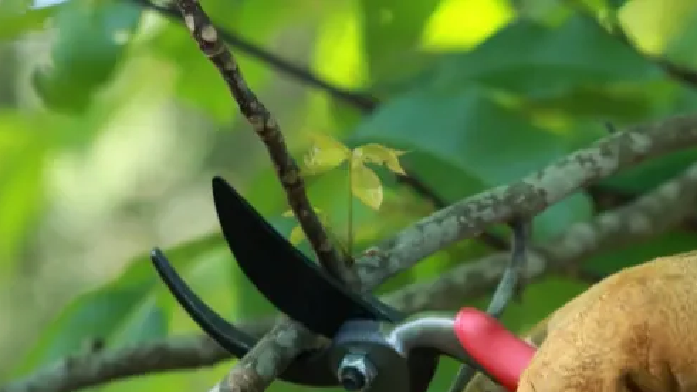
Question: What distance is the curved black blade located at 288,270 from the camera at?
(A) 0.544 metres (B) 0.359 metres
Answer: A

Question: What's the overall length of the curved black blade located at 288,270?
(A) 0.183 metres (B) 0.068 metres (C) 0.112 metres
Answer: B

